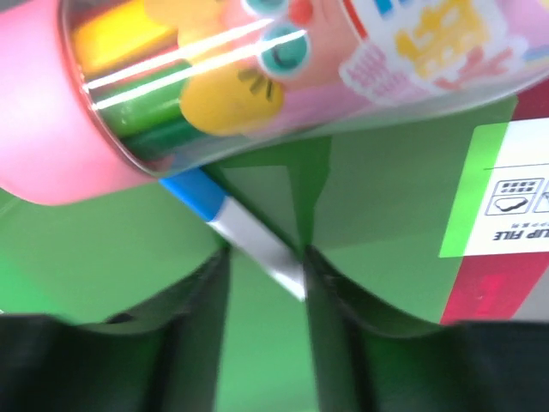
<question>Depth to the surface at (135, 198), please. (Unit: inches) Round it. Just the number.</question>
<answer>5</answer>
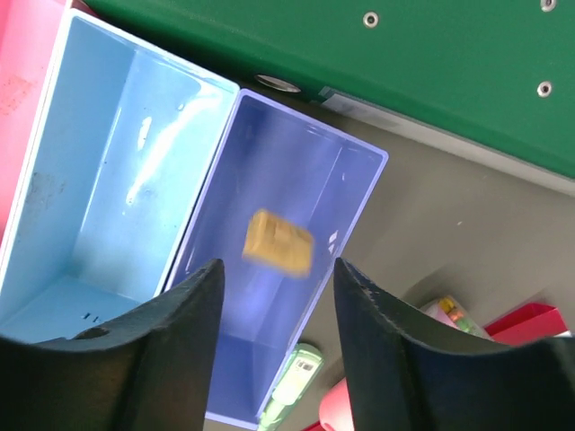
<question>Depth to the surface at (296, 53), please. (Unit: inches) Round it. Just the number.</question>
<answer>6</answer>
